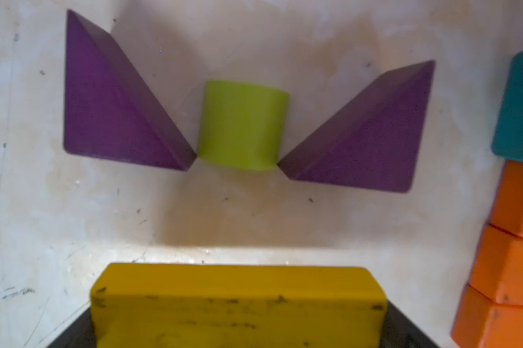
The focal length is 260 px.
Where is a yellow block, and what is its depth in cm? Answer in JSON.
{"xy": [176, 315], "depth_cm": 8.2}
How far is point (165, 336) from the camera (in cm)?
8.4
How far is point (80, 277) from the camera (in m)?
0.13
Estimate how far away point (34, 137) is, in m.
0.12
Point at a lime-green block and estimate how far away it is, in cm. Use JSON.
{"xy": [243, 117], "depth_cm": 10.1}
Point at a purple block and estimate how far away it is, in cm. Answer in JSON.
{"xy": [121, 127], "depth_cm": 9.0}
